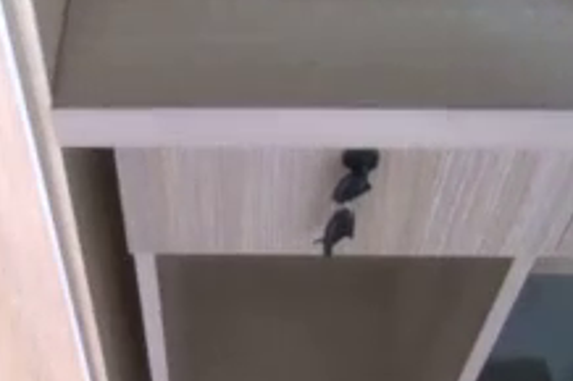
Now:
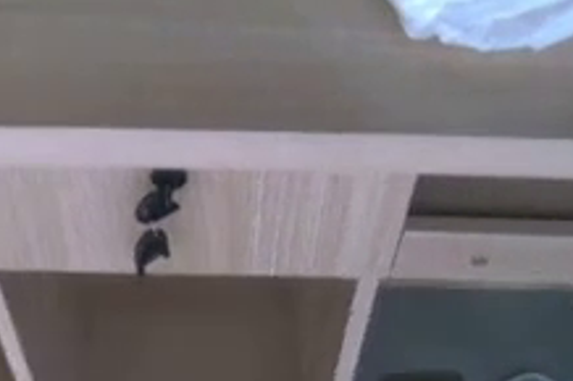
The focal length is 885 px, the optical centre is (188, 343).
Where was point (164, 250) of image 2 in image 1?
[349, 231]
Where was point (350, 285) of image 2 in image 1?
[506, 264]
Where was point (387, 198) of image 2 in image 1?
[570, 175]
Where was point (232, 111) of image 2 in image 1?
[438, 90]
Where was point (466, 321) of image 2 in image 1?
[546, 307]
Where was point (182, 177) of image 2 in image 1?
[375, 157]
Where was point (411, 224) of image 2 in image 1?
out of view
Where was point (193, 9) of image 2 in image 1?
out of view
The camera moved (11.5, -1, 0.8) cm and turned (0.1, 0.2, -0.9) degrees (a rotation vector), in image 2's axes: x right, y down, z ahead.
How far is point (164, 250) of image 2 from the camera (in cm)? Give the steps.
In image 1: (349, 231)
Lens distortion: small
Without the rotation = (349, 231) rotated by (-0.1, -0.2, 0.9) degrees = (348, 235)
Parallax in x = 348 − 164 = 184 px
Pixels from centre = 348 − 188 = 160 px
Depth = (focal length × move right − pixels from centre × move ahead) / parallax = (885 × 11.5 − 160 × 0.8) / 184 = (10177.5 − 128) / 184 = 10049.5 / 184 = 54.6 cm
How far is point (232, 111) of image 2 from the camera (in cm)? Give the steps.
In image 1: (438, 90)
Lens distortion: small
Without the rotation = (438, 90) rotated by (-0.1, -0.2, 0.9) degrees = (438, 96)
Parallax in x = 438 − 232 = 206 px
Pixels from centre = 438 − 188 = 250 px
Depth = (focal length × move right − pixels from centre × move ahead) / parallax = (885 × 11.5 − 250 × 0.8) / 206 = (10177.5 − 200) / 206 = 9977.5 / 206 = 48.4 cm
